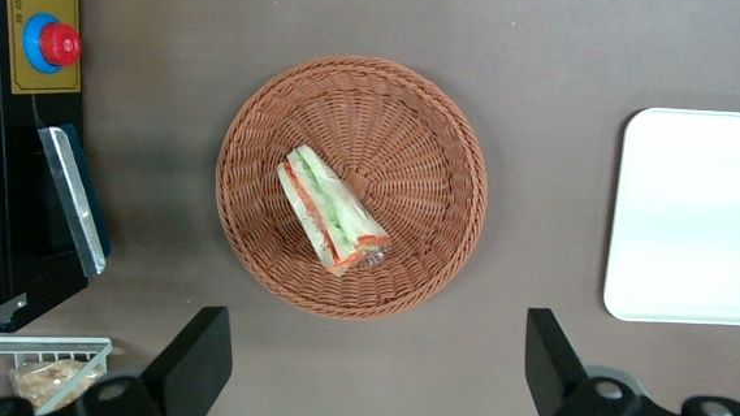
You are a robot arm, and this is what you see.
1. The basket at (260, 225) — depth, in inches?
22.9 in.
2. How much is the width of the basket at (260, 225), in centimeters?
29.1 cm.
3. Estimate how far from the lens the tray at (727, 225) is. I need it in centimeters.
60.8 cm.
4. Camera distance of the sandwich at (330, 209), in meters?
0.510 m.
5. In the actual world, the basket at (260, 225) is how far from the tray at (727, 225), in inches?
22.0 in.
